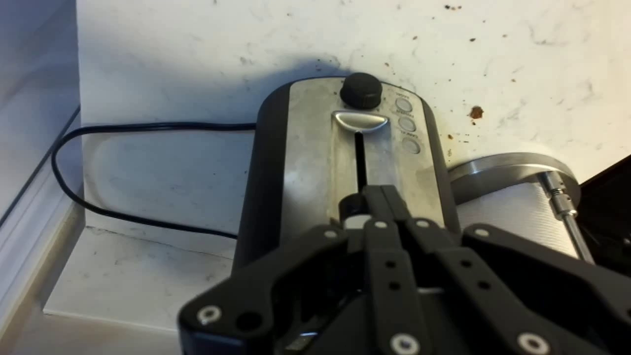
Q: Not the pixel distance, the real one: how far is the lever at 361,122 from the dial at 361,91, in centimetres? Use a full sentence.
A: The segment joining the lever at 361,122 and the dial at 361,91 has a length of 2.0 cm.
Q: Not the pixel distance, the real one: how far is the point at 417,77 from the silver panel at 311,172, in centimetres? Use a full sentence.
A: The segment joining the point at 417,77 and the silver panel at 311,172 has a length of 13.6 cm.
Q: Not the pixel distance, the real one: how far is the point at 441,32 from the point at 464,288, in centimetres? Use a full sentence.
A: The segment joining the point at 441,32 and the point at 464,288 has a length of 21.2 cm.
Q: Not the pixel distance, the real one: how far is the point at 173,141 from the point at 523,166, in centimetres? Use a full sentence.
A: The segment joining the point at 173,141 and the point at 523,166 has a length of 32.7 cm.
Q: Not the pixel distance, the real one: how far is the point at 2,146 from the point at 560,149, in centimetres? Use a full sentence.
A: The segment joining the point at 2,146 and the point at 560,149 has a length of 68.9 cm.
